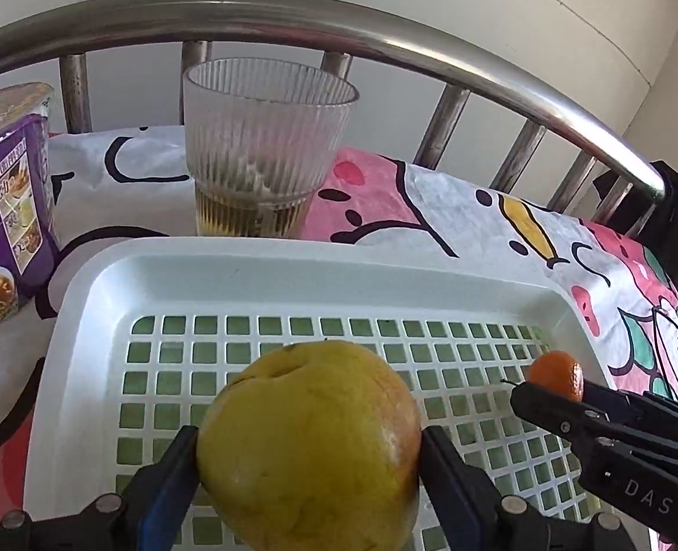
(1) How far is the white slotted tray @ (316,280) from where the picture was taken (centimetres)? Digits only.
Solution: 17.8
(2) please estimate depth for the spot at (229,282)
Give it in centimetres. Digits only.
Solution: 16.7
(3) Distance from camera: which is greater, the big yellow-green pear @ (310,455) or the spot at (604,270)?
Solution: spot at (604,270)
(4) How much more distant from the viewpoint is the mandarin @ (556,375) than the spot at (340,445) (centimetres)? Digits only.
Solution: 7.8
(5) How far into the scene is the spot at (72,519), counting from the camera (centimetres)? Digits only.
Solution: 5.2
